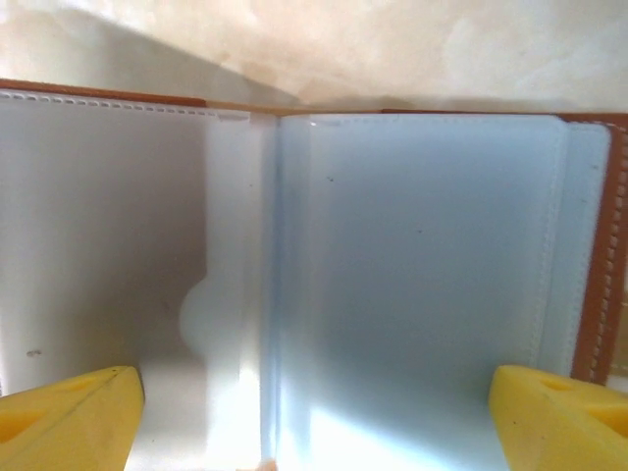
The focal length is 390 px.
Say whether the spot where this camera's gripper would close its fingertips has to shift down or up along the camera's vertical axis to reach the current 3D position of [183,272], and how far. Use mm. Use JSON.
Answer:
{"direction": "up", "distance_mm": 28}

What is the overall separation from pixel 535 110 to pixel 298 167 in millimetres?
57

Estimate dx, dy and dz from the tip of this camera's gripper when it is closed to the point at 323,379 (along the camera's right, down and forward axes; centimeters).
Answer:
(0.2, 0.0, 0.4)

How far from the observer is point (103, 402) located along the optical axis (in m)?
0.079

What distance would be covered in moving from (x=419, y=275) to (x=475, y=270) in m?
0.012

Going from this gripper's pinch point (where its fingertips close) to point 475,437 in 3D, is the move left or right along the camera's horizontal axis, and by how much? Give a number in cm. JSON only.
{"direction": "right", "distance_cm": 3.9}

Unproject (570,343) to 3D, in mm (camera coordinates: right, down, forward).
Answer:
(61, 25, 90)

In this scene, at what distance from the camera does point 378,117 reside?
8.5 cm

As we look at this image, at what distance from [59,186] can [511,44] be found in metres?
0.108

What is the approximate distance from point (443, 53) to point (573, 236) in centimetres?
5.1

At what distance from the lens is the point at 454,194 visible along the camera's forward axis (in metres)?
0.085

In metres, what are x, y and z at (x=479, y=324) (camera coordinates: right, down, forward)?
(0.038, 0.020, 0.089)

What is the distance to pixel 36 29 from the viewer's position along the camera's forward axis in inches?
4.10

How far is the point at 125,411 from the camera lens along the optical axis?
87 millimetres

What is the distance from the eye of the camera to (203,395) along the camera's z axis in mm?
99

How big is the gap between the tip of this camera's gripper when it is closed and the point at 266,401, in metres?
0.017

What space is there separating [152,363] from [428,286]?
0.070 meters

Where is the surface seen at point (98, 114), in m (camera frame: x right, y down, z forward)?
(-0.047, -0.028, 0.084)

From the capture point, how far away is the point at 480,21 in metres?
0.088

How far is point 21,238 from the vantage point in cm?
8.8

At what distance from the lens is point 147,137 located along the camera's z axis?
86mm
